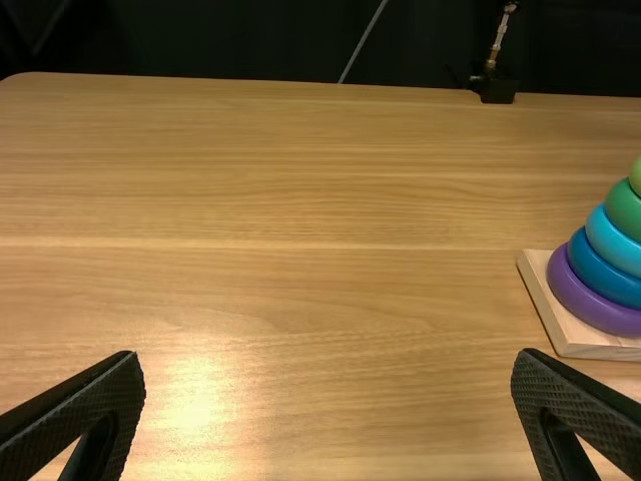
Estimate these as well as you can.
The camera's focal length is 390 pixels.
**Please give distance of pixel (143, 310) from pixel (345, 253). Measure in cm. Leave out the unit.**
15.0

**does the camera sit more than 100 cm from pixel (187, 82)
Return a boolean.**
False

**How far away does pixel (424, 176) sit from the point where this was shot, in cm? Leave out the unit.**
40.0

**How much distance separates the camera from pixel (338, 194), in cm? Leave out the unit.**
36.9

